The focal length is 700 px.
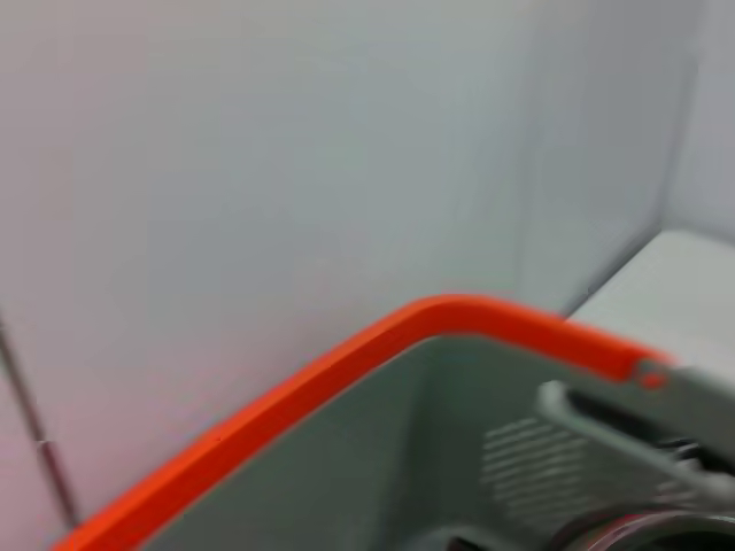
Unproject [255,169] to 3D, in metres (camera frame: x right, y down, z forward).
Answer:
(-0.049, -0.052, 0.325)

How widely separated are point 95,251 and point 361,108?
0.161 meters

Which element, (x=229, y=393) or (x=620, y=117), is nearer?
(x=229, y=393)

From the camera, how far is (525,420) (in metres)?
0.423

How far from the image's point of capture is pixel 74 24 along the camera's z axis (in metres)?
0.239

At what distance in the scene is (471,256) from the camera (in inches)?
20.62

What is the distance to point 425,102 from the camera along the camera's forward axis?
41.3cm

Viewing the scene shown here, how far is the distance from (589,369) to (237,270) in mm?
197

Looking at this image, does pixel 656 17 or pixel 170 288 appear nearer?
pixel 170 288

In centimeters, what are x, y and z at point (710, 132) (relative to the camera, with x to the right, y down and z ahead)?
(40.2, -17.0, 81.2)

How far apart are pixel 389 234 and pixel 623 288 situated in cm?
41.1

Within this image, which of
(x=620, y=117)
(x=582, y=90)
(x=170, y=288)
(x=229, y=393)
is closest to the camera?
(x=170, y=288)

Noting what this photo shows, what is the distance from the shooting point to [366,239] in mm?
413

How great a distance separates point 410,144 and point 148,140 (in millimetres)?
180

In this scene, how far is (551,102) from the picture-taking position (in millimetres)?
543

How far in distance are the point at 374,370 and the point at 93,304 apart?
0.535ft

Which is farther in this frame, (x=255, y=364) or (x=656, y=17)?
(x=656, y=17)

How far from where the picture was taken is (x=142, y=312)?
11.90 inches

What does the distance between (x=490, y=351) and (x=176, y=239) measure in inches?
7.91

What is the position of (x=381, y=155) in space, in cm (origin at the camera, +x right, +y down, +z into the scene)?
(1.2, -7.1, 39.7)

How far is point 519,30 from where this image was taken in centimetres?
46.9

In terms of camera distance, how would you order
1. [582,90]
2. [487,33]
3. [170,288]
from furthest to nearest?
[582,90], [487,33], [170,288]

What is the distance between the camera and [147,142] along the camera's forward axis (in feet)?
0.907
